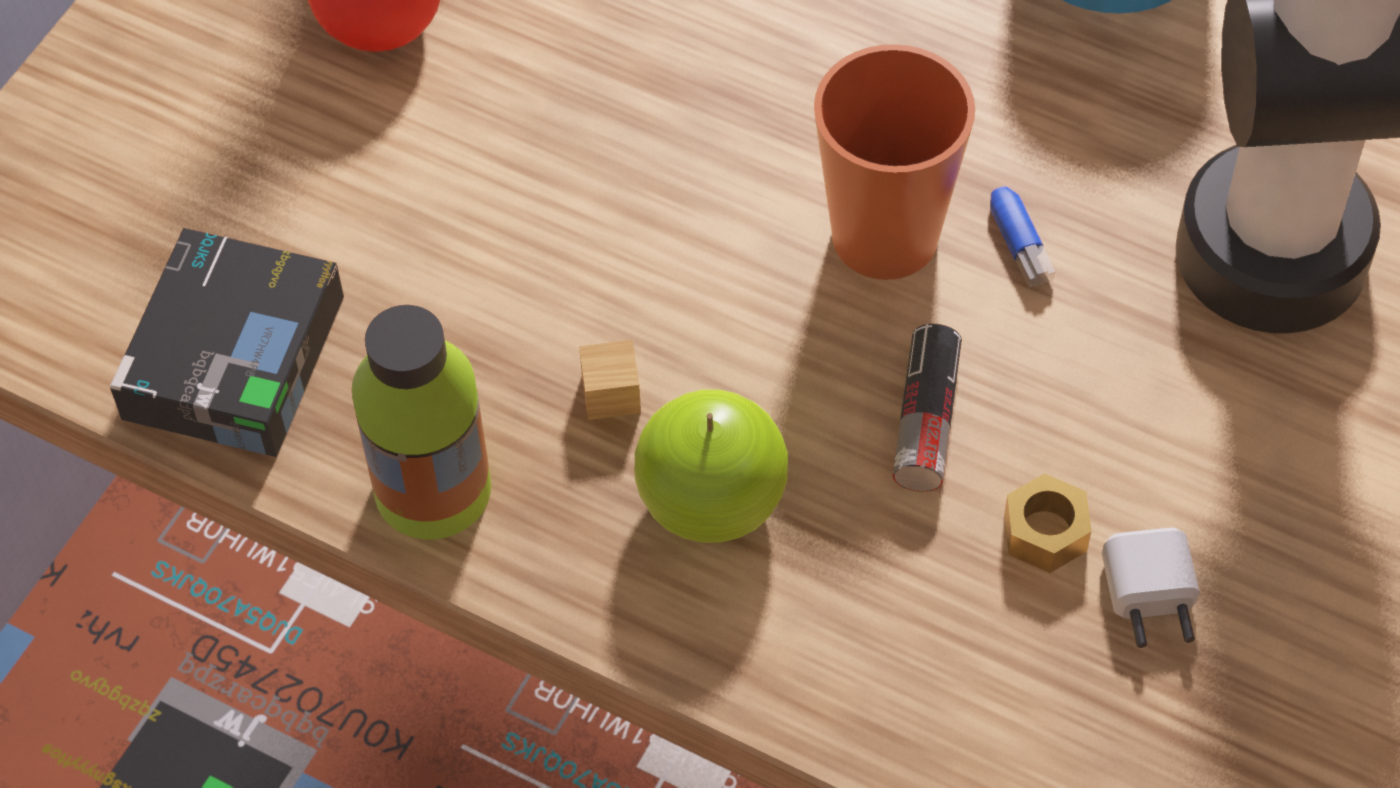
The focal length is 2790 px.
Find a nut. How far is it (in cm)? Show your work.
Location: (1055, 502)
Endpoints: (1042, 474), (1053, 570)
Apparent span = √((1053 − 1042)² + (570 − 474)²) = 97 px
Actual span ≈ 4.0 cm
Distance from the camera = focal length × actual span ÷ apparent span = 2790 × 4.0 ÷ 97 = 115.1 cm
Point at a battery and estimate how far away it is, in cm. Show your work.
Location: (927, 408)
Endpoints: (916, 490), (939, 324)
Apparent span = √((939 − 916)² + (490 − 324)²) = 168 px
Actual span ≈ 7.3 cm
Distance from the camera = focal length × actual span ÷ apparent span = 2790 × 7.3 ÷ 168 = 121.2 cm
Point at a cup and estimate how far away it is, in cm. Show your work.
Location: (891, 128)
Endpoints: (848, 265), (912, 47)
Apparent span = √((912 − 848)² + (265 − 47)²) = 227 px
Actual span ≈ 10.1 cm
Distance from the camera = focal length × actual span ÷ apparent span = 2790 × 10.1 ÷ 227 = 124.1 cm
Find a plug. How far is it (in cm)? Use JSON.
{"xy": [1021, 236], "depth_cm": 120.2}
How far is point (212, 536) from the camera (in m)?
2.13
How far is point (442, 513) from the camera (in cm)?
112.4
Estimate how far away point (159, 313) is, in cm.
116.8
